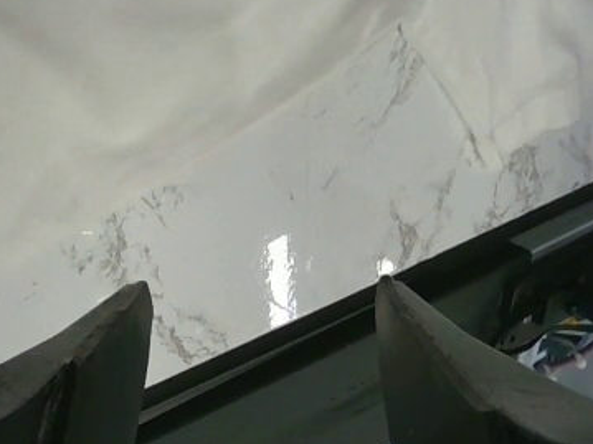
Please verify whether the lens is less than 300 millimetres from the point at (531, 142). no
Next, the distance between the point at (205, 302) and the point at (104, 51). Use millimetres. 129
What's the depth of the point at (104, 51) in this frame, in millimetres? 225
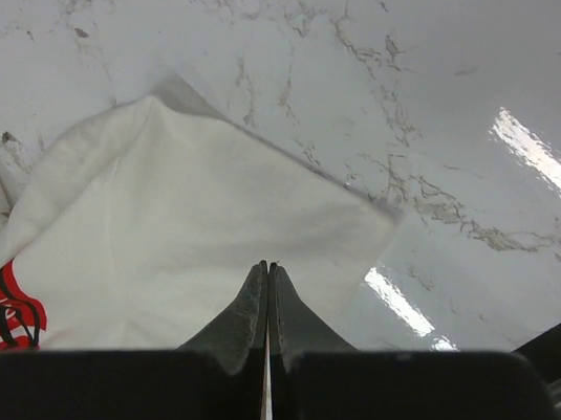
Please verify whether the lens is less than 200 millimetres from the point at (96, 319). no
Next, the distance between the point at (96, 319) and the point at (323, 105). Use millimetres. 283
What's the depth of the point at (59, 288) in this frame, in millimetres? 358
